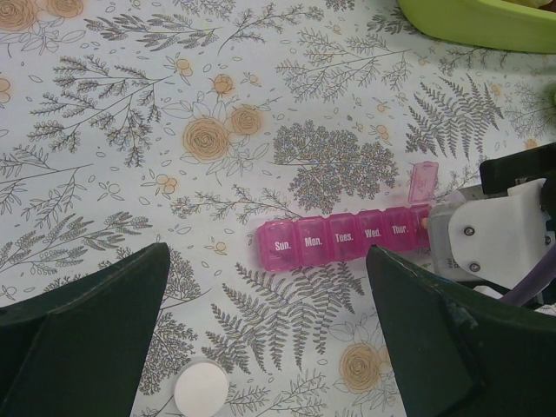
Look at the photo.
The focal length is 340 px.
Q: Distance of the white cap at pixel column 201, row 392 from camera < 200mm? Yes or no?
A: No
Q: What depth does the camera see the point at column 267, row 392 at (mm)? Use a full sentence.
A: The point at column 267, row 392 lies at roughly 267mm from the camera.
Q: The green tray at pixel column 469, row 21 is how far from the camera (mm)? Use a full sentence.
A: The depth at the green tray at pixel column 469, row 21 is 344mm.
